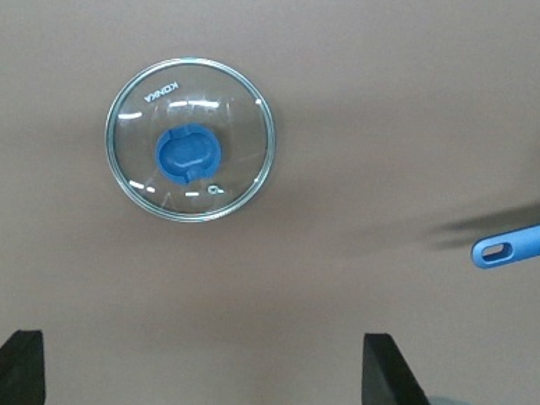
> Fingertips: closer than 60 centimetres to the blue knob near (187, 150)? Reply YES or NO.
YES
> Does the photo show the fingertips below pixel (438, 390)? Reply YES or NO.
NO
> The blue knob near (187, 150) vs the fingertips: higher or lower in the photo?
higher
